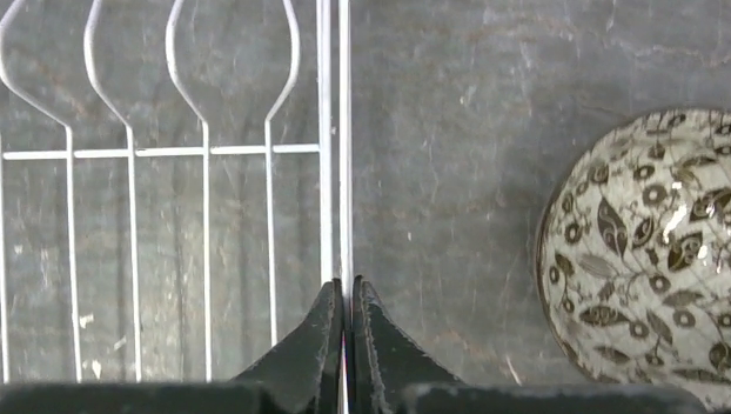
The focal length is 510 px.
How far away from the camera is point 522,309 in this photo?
0.808 ft

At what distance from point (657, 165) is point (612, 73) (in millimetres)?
53

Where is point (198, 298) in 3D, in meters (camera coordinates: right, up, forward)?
(-0.082, -0.045, 0.244)

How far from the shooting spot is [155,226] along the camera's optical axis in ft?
0.804

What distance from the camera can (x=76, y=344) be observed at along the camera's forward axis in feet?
0.794

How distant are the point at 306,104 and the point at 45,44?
0.131 metres

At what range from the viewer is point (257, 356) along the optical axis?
243 millimetres

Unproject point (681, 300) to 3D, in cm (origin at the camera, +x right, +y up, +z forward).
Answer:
(14.5, -4.3, 23.3)

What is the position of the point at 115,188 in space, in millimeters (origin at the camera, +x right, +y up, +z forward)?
(-122, 9, 245)

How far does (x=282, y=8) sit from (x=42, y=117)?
0.129m

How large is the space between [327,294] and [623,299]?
17.3cm

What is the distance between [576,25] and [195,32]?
18.5cm

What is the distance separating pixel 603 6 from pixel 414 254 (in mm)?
151

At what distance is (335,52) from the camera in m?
0.251

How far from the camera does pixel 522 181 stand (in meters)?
0.249

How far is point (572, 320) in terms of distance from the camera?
22.4 centimetres

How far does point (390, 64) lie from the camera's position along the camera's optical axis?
0.250m

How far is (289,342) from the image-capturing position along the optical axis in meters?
0.094
